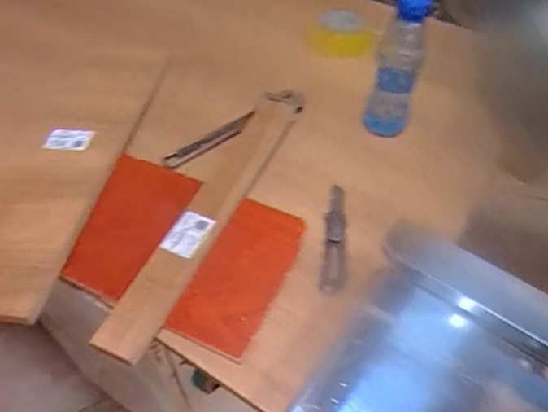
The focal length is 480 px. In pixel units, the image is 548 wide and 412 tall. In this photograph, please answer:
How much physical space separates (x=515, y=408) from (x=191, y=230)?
0.373m

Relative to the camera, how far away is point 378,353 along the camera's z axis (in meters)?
0.424

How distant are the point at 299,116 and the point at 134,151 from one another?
0.256 m

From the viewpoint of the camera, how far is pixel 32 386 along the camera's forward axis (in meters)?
1.303

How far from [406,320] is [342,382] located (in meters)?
0.084

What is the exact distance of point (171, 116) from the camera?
0.731 meters

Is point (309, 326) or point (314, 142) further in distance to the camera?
point (314, 142)

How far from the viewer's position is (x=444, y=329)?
439 millimetres

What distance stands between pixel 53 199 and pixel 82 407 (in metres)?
0.874

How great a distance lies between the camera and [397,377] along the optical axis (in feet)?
1.356

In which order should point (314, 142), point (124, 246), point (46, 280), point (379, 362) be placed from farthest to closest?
point (314, 142) → point (124, 246) → point (46, 280) → point (379, 362)

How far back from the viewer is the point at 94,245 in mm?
575

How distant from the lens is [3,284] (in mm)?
522

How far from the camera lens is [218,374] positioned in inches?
19.28

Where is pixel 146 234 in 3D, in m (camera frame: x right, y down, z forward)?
(-0.158, 0.035, 0.596)

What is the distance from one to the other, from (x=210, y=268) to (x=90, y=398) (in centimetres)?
92.7

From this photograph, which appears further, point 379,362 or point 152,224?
point 152,224

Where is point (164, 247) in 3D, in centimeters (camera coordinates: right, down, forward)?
(-12.6, 4.7, 55.5)

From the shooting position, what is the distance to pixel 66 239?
565 millimetres

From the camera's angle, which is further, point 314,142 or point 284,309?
point 314,142

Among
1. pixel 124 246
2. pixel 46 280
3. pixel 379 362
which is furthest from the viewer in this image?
pixel 124 246

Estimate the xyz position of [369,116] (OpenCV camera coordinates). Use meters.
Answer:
(0.139, -0.131, 0.702)

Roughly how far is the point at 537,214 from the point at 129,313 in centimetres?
134.5
